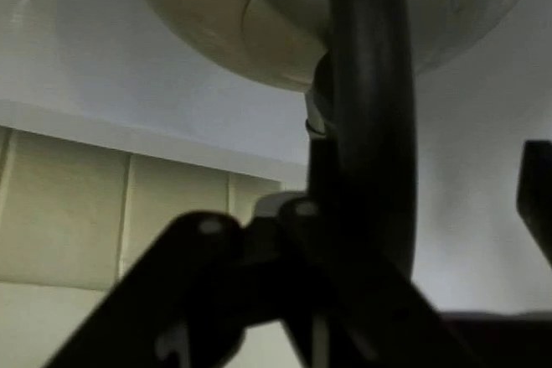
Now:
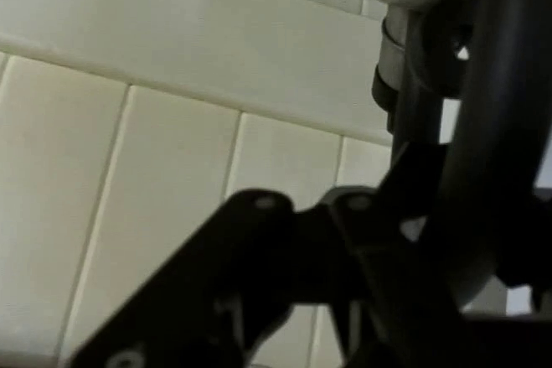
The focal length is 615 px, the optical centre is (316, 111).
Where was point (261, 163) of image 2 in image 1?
out of view
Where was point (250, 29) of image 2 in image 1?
hidden
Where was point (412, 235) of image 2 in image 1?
on the gripper
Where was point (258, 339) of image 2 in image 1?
on the gripper
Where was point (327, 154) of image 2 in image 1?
out of view
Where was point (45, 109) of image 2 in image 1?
out of view
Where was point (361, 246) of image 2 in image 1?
on the gripper
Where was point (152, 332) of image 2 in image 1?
on the gripper
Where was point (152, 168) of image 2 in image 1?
out of view
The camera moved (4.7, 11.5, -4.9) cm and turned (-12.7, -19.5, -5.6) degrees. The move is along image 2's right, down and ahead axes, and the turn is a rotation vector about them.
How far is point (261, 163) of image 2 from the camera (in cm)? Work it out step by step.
Same point in image 1: out of view, so can't triangulate
Estimated depth ≈ 45.1 cm
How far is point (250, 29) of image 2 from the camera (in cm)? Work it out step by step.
Same point in image 1: hidden, so can't triangulate
Estimated depth ≈ 46.9 cm
